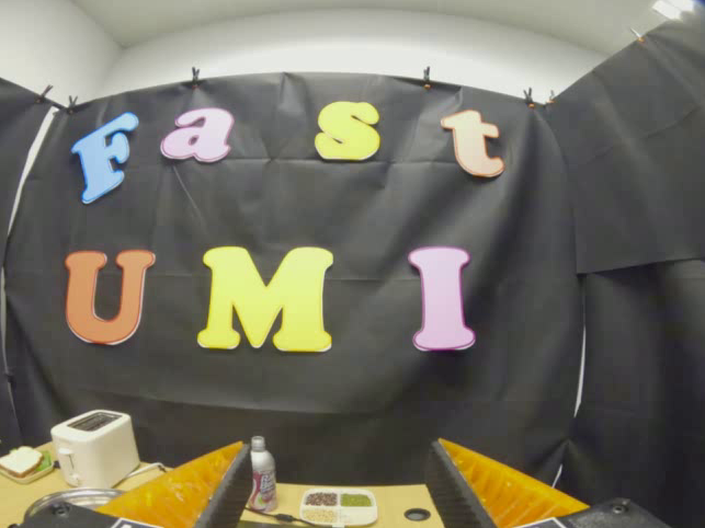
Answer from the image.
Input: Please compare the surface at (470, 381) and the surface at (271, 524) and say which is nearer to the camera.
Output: surface at (271, 524)
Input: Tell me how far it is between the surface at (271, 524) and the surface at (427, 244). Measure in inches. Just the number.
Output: 33.8
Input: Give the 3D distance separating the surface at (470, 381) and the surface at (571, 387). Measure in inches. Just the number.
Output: 13.2
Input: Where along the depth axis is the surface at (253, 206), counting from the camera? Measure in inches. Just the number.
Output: 39.2
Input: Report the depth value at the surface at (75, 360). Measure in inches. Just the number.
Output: 31.0
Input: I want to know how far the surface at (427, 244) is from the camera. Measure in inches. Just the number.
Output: 38.5
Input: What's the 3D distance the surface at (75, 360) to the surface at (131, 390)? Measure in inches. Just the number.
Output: 9.0
